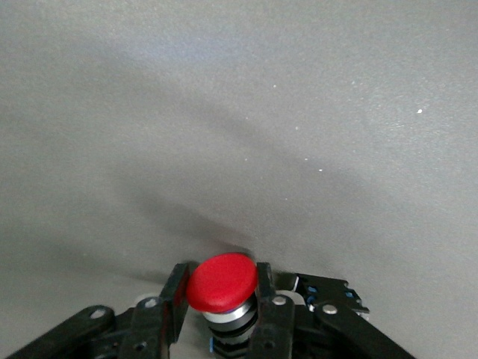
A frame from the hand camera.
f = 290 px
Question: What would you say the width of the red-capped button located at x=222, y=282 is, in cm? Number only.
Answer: 3.4

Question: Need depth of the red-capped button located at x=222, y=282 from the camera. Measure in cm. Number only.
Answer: 13.8

